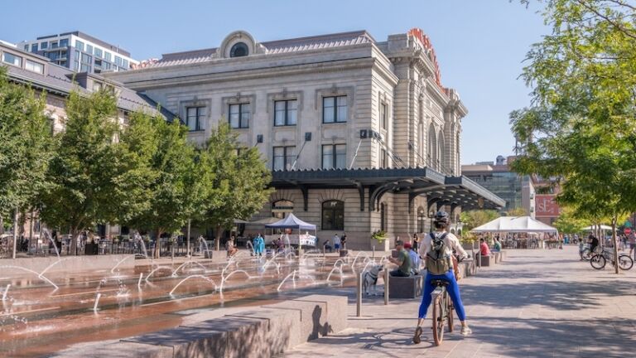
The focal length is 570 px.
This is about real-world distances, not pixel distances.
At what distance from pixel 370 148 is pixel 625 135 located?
34864 millimetres

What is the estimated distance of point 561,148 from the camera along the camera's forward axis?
19625mm

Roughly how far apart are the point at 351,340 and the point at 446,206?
61823 mm

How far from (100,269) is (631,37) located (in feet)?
68.7

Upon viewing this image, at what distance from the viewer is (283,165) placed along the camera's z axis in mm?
52062

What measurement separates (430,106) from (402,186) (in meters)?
17.3

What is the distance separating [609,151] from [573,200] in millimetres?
3761

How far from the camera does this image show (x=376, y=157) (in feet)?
163

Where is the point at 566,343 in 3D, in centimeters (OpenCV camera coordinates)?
(382, 253, 886)

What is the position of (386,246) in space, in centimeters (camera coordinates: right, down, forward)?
(554, 547, 4662)

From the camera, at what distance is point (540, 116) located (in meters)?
22.6

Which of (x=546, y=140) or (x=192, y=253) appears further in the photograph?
(x=192, y=253)

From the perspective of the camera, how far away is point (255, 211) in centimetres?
4188

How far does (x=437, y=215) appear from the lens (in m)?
8.77

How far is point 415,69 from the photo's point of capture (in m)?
55.5

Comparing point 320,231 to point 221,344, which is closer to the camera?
point 221,344

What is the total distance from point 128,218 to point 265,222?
18.4 meters

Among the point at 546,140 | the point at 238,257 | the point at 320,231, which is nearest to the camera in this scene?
the point at 546,140

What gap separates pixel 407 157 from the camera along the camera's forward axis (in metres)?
54.2

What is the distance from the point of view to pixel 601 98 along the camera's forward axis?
13.8m

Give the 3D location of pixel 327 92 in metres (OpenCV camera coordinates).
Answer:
(0.84, -7.65, 50.78)

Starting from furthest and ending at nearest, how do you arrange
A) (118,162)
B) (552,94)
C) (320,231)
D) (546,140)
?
(320,231)
(118,162)
(546,140)
(552,94)

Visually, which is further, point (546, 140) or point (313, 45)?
point (313, 45)
